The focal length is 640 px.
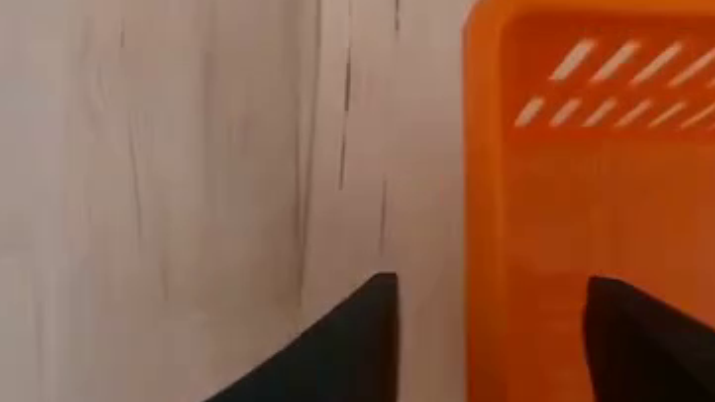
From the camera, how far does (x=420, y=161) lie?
0.135m

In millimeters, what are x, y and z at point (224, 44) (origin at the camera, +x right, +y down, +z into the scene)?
(-27, -32, 136)

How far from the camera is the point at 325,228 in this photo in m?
0.134

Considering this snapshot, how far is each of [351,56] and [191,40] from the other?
3.3 centimetres

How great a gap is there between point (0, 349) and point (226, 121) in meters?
0.061

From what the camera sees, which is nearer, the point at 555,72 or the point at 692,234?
the point at 555,72

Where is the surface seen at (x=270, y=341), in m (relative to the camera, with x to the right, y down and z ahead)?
(-0.017, 0.028, 0.133)

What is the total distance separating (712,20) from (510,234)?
63mm

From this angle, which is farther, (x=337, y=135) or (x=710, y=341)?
(x=337, y=135)

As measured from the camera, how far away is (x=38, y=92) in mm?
135

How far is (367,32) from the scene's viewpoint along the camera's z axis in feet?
0.448

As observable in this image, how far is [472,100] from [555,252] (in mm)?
66

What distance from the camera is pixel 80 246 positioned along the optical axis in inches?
5.27

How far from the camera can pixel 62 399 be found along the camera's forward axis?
0.435 ft

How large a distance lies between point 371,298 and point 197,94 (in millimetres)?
66

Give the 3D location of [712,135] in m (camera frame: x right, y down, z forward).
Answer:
(0.074, -0.014, 0.124)

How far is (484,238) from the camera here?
0.072 metres

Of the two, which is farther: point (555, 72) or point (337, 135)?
point (337, 135)

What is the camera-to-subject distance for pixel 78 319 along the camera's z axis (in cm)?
13.3

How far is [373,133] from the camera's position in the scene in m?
0.135

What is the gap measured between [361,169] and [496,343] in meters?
0.069
